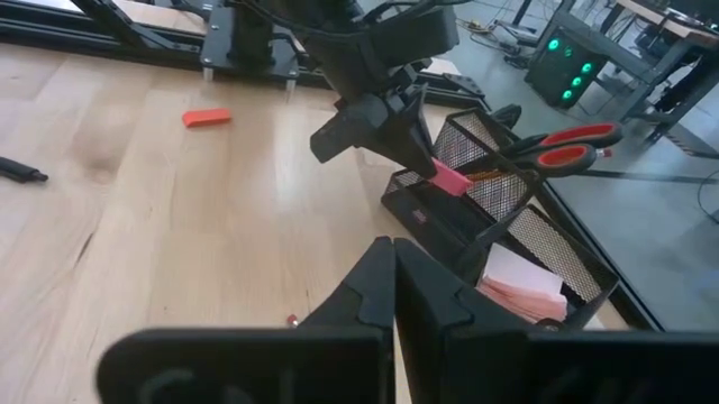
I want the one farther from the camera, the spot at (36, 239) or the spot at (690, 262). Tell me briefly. The spot at (690, 262) is more distant.
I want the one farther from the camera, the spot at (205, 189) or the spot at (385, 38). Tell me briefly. The spot at (205, 189) is more distant.
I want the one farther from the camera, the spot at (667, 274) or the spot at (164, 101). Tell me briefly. The spot at (667, 274) is more distant.
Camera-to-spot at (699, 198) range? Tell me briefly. Roughly 100.1 inches.
